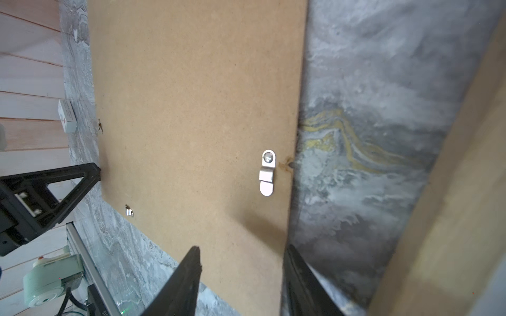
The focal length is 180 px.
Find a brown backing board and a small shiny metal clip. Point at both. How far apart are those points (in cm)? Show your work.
Brown backing board: pixel (197, 66), depth ≈ 11.7 cm
Small shiny metal clip: pixel (266, 177), depth ≈ 9.9 cm
Difference in the image plane ≈ 7.9 cm
Depth difference = 11.7 - 9.9 = 1.8 cm
Straight-line distance = sqrt(difference in the image plane^2 + depth difference^2) = sqrt(7.9^2 + 1.8^2) = 8.1 cm
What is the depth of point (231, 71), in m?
0.102
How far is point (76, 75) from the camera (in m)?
0.308
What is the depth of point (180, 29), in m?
0.123
